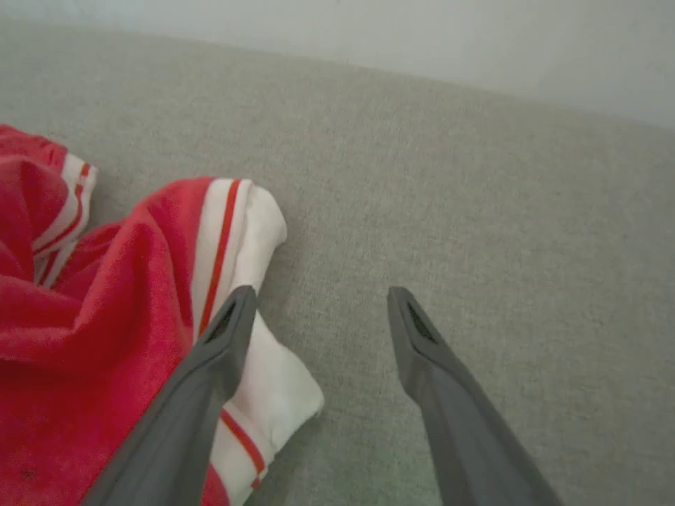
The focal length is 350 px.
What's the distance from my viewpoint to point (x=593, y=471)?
147 millimetres

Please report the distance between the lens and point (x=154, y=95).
270 millimetres

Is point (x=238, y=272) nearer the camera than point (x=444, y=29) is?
Yes

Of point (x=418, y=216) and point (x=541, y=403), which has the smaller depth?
Point (x=541, y=403)

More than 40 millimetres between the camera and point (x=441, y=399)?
Yes

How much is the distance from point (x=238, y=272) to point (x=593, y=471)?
177 millimetres

